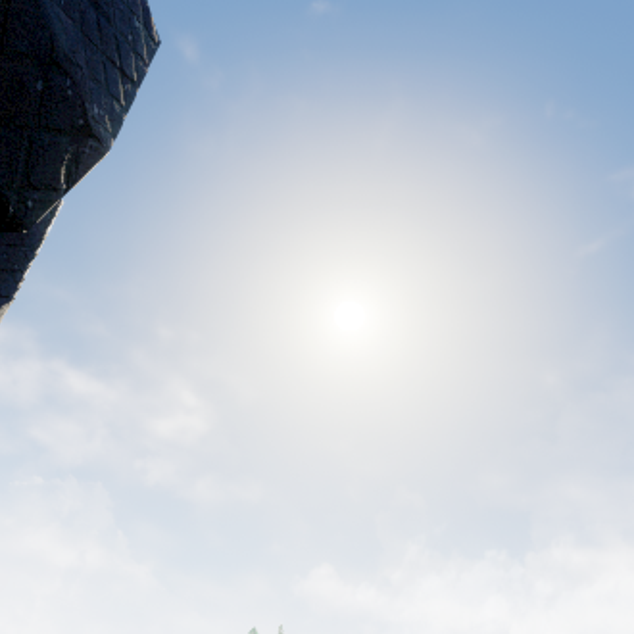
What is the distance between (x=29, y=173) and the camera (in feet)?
9.72

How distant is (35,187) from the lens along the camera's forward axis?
302cm

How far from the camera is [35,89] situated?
9.39 feet

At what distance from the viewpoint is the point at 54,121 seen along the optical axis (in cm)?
301

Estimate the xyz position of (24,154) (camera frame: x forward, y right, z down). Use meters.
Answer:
(2.90, -1.43, -0.78)

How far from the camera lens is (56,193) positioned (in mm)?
3145

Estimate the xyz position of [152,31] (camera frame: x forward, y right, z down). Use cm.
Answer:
(396, -109, -183)

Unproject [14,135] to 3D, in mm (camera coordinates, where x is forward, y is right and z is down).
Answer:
(2829, -1443, -850)

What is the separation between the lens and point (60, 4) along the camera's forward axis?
115 inches

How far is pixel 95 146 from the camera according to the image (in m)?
3.29

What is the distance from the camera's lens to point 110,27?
3400mm

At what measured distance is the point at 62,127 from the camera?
121 inches
